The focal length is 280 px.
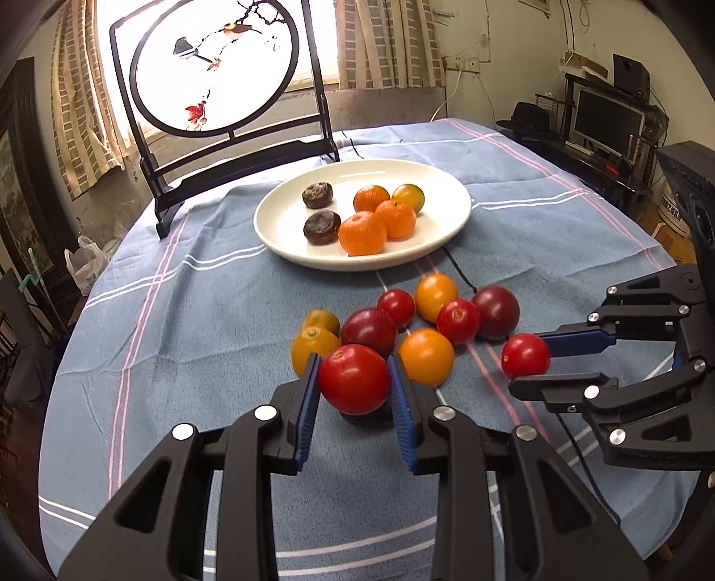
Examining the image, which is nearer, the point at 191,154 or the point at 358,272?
the point at 358,272

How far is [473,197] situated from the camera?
1.148 feet

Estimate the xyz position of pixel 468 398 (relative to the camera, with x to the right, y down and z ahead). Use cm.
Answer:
(7.7, 7.0, 16.3)

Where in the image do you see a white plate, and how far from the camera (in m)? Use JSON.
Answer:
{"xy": [277, 224], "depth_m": 0.317}

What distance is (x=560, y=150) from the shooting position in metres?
0.779

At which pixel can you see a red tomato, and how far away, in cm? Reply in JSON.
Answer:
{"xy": [354, 379], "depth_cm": 10.0}

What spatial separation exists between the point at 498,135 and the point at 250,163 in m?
0.578

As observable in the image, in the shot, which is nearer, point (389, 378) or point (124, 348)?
point (389, 378)

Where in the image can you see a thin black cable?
(457,268)

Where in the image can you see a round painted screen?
(214, 67)

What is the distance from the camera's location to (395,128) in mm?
637

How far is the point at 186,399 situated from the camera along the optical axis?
0.181 m

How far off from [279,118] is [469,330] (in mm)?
1150

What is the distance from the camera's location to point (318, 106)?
40.8 cm

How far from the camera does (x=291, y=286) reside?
0.854 ft

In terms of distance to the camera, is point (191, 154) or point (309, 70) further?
point (309, 70)

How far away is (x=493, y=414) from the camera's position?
5.94 inches

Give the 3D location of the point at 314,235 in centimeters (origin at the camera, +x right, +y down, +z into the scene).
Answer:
(-4.1, -6.1, 28.1)

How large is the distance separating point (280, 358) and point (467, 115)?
136.9 cm

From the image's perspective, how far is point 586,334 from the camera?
0.109m

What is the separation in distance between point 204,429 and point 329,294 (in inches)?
6.22
